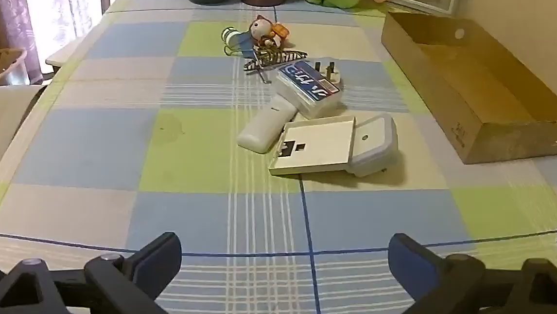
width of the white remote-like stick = 1.6 in.
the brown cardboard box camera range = 20.8 in.
